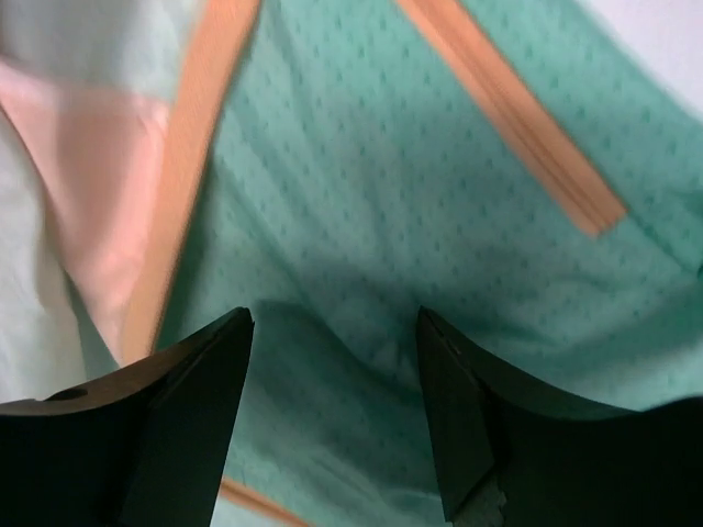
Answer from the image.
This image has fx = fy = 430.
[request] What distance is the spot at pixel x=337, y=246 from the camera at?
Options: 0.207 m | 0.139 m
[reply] 0.139 m
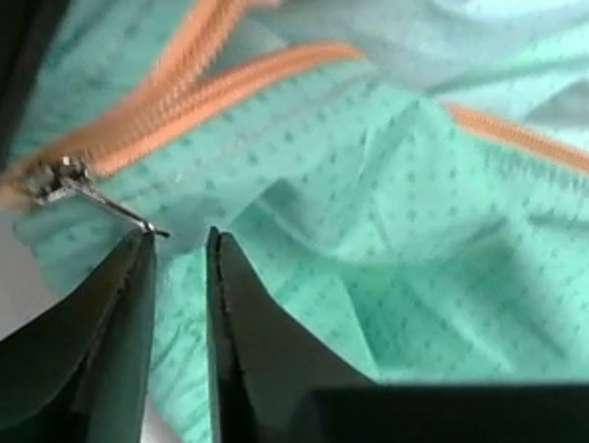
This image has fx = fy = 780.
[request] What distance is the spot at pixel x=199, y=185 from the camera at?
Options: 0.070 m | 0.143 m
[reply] 0.143 m
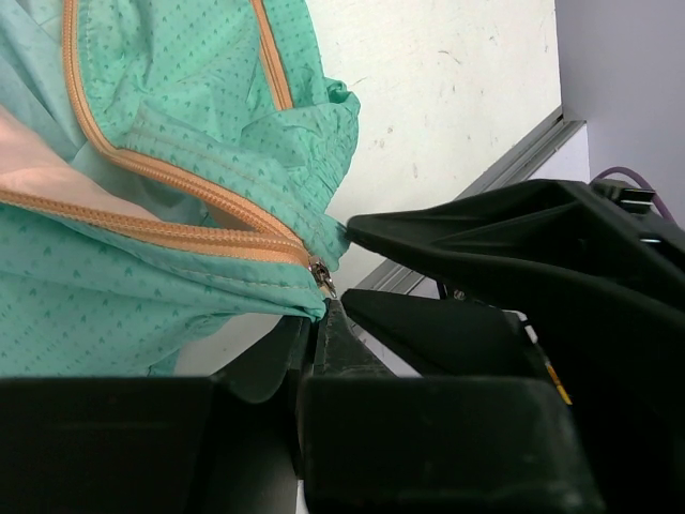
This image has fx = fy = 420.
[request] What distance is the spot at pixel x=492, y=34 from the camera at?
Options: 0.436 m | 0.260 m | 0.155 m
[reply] 0.436 m
